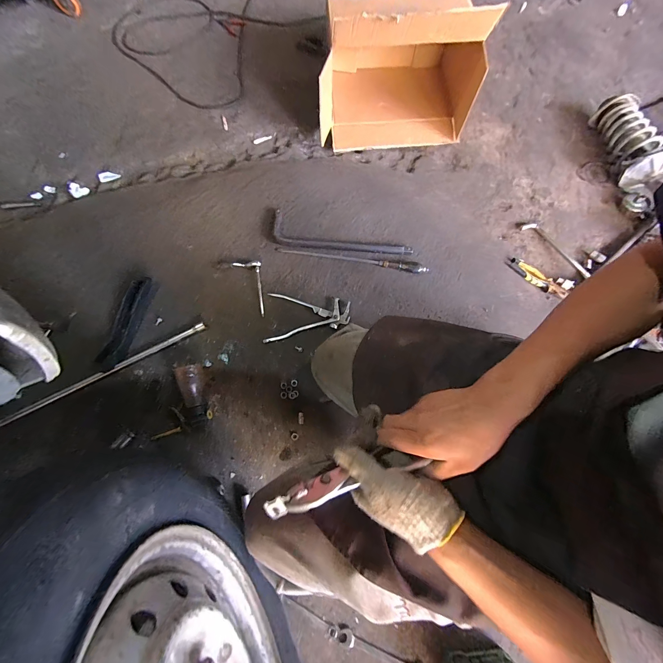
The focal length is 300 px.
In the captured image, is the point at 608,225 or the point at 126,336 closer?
the point at 126,336

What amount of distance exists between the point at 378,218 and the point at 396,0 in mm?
778

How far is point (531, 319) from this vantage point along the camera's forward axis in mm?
822

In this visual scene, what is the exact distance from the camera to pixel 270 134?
1181 mm

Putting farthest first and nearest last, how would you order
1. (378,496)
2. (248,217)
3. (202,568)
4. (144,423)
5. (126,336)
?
1. (248,217)
2. (126,336)
3. (144,423)
4. (202,568)
5. (378,496)

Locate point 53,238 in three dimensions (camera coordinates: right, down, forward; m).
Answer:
(-0.951, -0.318, 1.015)

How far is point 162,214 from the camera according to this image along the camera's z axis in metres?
0.95

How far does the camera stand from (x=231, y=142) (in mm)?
1152

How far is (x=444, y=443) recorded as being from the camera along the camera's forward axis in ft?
0.98

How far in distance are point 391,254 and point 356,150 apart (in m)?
0.53

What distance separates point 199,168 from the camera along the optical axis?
1.13 metres

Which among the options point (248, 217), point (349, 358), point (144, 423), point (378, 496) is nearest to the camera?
point (378, 496)

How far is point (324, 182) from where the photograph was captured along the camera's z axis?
39.88 inches

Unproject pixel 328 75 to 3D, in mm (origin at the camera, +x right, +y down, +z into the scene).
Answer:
(-10, -884, 1026)

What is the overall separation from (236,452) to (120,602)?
0.44m

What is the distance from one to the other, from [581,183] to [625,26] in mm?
959

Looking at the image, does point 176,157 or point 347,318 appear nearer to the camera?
point 347,318

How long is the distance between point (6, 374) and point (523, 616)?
0.53m

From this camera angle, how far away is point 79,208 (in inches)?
41.64

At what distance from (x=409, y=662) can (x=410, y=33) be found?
5.182 ft

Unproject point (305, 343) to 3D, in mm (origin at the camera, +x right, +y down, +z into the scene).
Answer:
(-71, 32, 806)

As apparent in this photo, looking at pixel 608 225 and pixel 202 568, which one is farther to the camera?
pixel 608 225

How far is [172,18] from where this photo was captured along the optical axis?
139.8 centimetres
